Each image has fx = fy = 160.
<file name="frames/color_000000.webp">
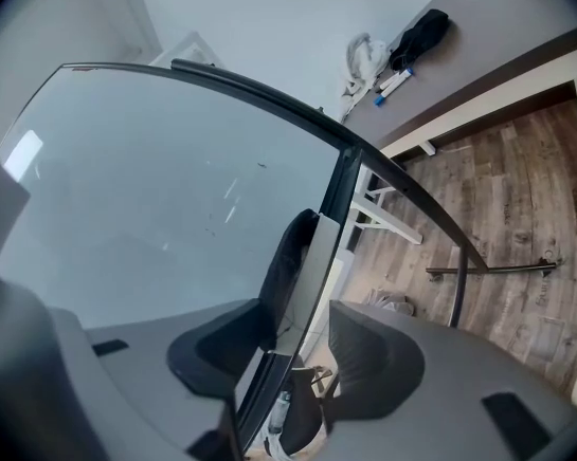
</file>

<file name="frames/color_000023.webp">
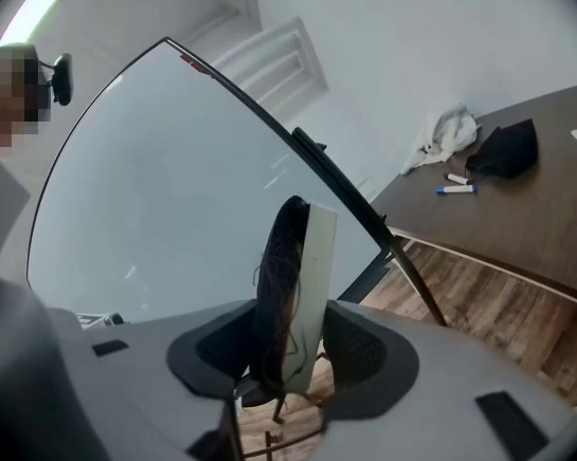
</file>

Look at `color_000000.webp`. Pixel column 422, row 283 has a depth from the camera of 0.693 meters.
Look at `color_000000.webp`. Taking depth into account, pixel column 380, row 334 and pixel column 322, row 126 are 0.244 meters apart.
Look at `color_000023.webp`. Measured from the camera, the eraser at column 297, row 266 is 0.082 meters away.
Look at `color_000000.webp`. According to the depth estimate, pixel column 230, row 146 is 0.173 meters from the camera.
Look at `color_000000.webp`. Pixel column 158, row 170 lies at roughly 0.149 meters from the camera.
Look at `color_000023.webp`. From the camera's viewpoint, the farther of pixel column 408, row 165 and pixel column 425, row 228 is pixel column 408, row 165.
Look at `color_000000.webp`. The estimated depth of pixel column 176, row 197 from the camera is 0.151 meters.
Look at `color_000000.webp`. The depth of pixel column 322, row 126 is 0.202 meters.
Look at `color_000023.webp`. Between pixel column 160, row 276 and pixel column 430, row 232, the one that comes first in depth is pixel column 160, row 276.
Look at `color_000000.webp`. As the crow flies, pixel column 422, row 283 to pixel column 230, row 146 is 1.036 meters.
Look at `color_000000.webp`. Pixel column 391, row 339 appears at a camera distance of 0.051 meters.
